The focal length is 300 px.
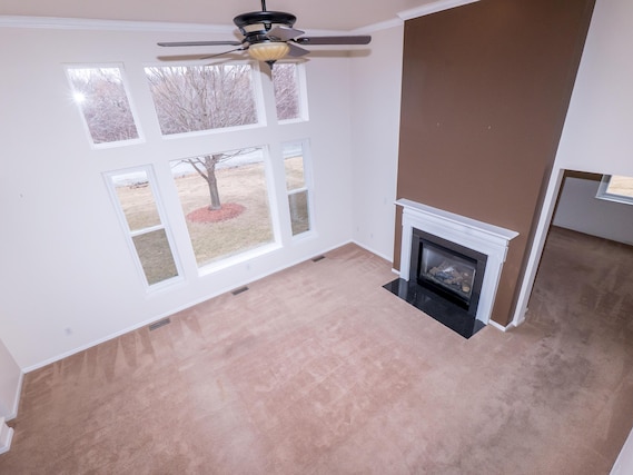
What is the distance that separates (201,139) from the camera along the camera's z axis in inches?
159

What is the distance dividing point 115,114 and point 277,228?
2.75 metres

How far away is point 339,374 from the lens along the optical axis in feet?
11.1

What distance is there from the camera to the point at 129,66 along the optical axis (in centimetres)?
341

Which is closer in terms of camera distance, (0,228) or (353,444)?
(353,444)

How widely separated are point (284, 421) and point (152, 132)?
11.8 ft

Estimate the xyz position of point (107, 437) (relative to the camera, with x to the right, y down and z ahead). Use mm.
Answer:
(-2002, 1919, 2928)

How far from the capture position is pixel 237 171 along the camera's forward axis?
30.0 ft

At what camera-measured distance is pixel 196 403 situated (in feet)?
10.5

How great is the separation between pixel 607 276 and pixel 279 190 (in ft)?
17.7

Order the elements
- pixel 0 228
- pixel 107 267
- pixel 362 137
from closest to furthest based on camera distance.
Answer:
pixel 0 228, pixel 107 267, pixel 362 137

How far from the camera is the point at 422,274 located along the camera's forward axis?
4.74m

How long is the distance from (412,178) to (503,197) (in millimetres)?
1283

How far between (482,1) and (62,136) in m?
4.58

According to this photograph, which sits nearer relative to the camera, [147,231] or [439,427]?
[439,427]

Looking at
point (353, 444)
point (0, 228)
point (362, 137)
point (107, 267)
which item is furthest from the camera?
point (362, 137)

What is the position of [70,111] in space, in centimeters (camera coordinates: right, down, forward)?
(-259, -132, 322)

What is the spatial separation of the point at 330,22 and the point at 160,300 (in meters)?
4.47

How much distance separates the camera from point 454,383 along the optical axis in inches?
125

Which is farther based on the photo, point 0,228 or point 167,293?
point 167,293

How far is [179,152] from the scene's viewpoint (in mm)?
3957

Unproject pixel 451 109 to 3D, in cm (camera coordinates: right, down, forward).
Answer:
(162, -153, 361)

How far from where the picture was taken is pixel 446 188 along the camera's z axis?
399 cm
